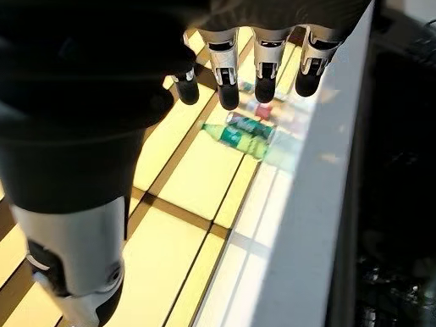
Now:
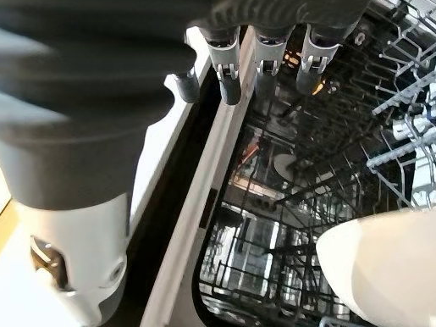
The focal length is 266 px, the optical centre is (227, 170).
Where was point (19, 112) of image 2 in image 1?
moved
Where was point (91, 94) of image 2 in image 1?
on the gripper
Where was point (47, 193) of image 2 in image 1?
on the gripper
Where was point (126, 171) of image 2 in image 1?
on the gripper
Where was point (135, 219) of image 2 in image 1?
out of view
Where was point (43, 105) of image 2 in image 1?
on the gripper
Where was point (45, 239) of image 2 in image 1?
on the gripper
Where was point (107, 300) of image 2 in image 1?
on the gripper
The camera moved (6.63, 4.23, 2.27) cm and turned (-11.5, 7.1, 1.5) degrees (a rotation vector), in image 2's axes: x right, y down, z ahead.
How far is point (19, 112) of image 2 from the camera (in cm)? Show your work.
Same point in image 1: it moved, so can't triangulate
Depth by eye ≈ 4.6 cm
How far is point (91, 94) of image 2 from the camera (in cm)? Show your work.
Same point in image 1: it moves with the camera, so can't triangulate
Depth by eye ≈ 4.9 cm
